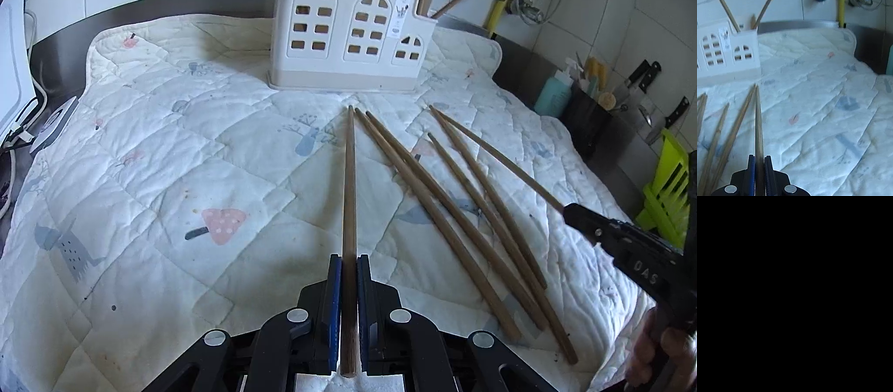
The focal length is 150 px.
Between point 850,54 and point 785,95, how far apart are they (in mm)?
334

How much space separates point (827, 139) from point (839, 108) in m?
0.07

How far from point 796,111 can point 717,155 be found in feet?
0.41

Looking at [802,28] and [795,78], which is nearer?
[795,78]

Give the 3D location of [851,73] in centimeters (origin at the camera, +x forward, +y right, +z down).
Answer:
(36.0, 14.3, -6.4)

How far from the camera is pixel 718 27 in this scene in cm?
25.5

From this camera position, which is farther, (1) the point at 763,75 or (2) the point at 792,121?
(1) the point at 763,75

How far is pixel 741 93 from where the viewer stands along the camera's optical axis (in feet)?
0.90

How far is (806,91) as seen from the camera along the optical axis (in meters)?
0.28

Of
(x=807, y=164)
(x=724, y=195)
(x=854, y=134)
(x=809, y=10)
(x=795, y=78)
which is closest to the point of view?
(x=724, y=195)

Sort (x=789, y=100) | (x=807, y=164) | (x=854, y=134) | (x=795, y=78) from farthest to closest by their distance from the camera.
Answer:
(x=795, y=78) → (x=789, y=100) → (x=854, y=134) → (x=807, y=164)

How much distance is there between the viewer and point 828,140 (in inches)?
6.97

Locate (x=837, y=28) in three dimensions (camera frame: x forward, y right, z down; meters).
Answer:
(0.433, 0.141, -0.216)

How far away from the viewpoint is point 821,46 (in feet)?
1.49

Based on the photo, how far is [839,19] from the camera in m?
0.44

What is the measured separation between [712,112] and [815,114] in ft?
0.54

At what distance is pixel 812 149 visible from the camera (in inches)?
6.51

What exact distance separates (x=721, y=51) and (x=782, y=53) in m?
0.20

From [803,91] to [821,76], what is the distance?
0.273 ft

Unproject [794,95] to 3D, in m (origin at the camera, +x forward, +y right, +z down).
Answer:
(0.264, -0.002, -0.003)

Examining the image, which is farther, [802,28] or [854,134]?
[802,28]

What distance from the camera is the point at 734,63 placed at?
0.30 m

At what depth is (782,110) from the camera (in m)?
0.23
